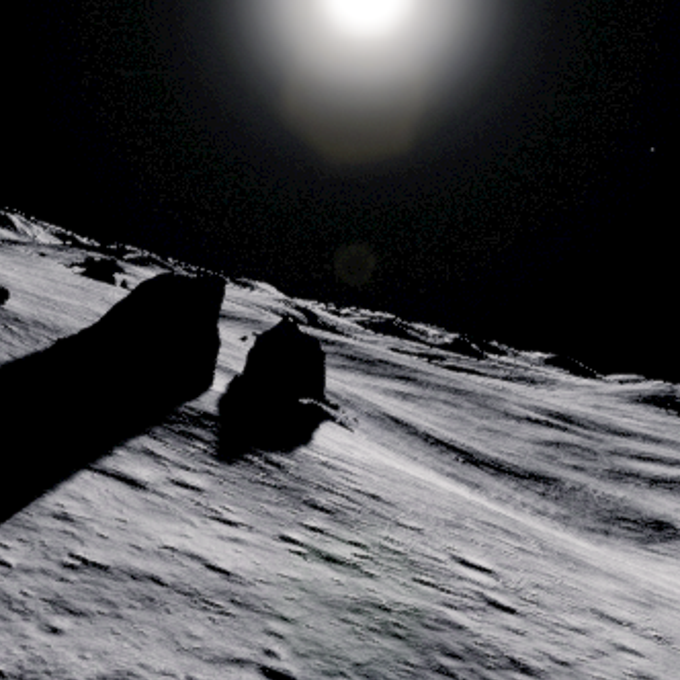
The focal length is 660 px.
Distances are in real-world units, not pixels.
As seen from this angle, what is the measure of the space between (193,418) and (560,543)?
20.3 meters

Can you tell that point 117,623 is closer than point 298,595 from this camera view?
Yes

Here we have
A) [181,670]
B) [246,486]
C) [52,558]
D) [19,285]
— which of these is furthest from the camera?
[19,285]

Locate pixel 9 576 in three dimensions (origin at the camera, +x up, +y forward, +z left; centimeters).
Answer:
(-463, 1287, 640)

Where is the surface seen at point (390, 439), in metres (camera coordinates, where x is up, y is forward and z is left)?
(-9.67, 62.47, -4.87)

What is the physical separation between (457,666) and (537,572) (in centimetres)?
1037

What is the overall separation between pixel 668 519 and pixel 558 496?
14666 mm

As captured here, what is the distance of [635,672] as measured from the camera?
1704cm

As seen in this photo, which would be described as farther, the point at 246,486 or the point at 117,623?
the point at 246,486

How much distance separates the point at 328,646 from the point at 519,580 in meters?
10.4

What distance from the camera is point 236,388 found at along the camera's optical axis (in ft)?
143

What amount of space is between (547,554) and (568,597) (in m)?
6.35

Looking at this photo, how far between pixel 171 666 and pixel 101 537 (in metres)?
4.93

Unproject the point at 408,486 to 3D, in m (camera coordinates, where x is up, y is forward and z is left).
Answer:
(-7.33, 32.30, -3.43)

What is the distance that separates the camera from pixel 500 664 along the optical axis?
15082mm

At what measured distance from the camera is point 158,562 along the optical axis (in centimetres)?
1516

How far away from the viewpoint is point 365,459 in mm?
36039

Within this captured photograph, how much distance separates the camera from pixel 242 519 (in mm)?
19400

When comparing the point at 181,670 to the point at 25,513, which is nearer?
the point at 181,670

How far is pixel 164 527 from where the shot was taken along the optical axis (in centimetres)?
1716

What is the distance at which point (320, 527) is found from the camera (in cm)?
2069

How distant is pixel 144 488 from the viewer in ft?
64.0

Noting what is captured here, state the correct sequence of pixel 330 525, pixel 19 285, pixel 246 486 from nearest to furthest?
pixel 330 525 → pixel 246 486 → pixel 19 285
